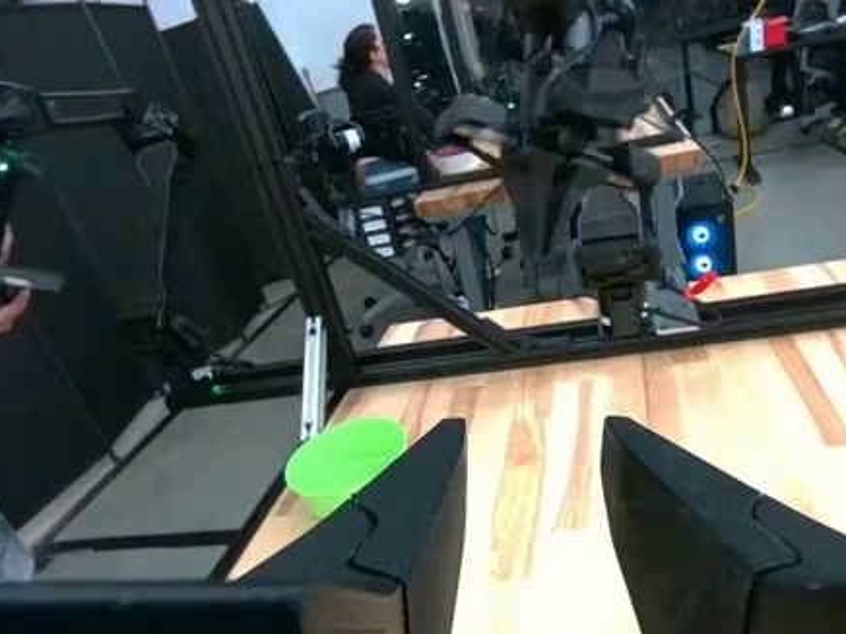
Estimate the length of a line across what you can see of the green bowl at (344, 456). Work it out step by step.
True size ≈ 11.4 cm
Opposite edges: (297, 494), (389, 420)
Size in the image = √((389 - 297)² + (494 - 420)²) = 118 px
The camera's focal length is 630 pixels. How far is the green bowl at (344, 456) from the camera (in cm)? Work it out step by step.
Depth = focal length · true size / size in the image = 630 · 11.4 / 118 = 60.9 cm
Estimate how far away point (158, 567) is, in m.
2.161
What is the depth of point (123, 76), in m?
3.195
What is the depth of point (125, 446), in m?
2.982
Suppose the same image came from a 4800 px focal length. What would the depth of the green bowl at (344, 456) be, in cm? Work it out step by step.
Depth = focal length · true size / size in the image = 4800 · 11.4 / 118 = 463.7 cm
